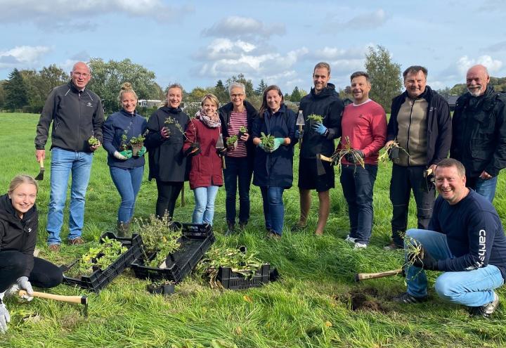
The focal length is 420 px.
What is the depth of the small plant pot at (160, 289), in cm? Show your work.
Edge pixels: (146, 290), (175, 288)
True size ≈ 29.2 cm
Apparent size = √((175 − 146)² + (290 − 288)²) = 29 px
Distance from the camera = focal length × true size / apparent size = 420 × 29.2 / 29 = 422.9 cm
